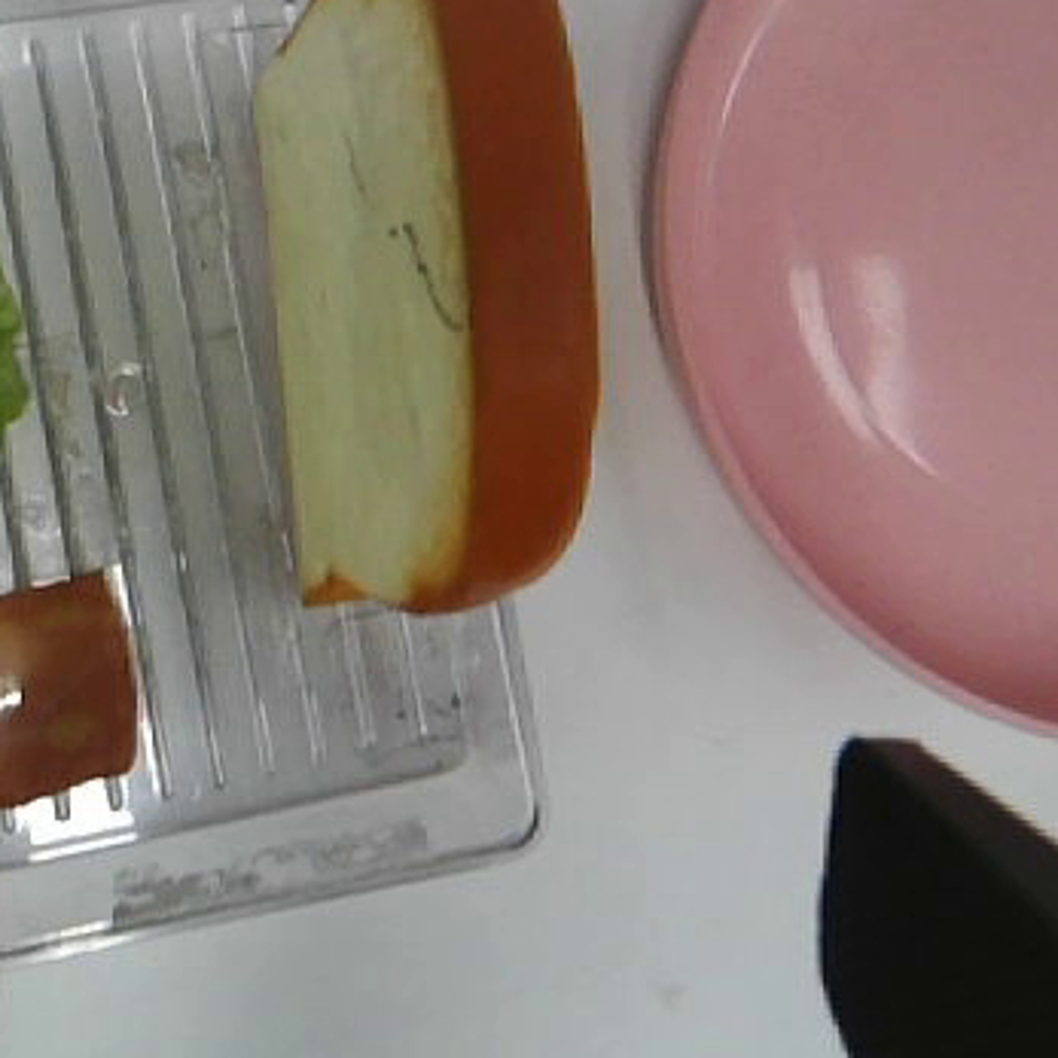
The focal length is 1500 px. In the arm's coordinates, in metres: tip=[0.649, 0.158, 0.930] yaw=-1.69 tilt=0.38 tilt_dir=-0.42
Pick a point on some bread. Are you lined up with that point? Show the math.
Bread: pixel (422, 257)
Spot straight below the gripper: (269, 605)
Offset right in the picture: about 0.014 m
Offset up in the picture: about 0.059 m
Picture right, in the arm's axes = (cos(yaw), sin(yaw)) = (cos(-1.69), sin(-1.69)) = (-0.119, -0.993)
Picture up, in the arm's axes = (-sin(yaw), cos(yaw)) = (0.993, -0.119)
Move = offset right * picture right + offset up * picture up = 0.014 * (-0.119, -0.993) + 0.059 * (0.993, -0.119) = (0.057, -0.021) m
Goal = tip + move = (0.649, 0.158) + (0.057, -0.021) = (0.706, 0.137) m
Distance to move = sqrt(0.057^2 + (-0.021)^2) = 0.061 m
Lined up (within 0.02 m)? 0.061 >= 0.02, so no
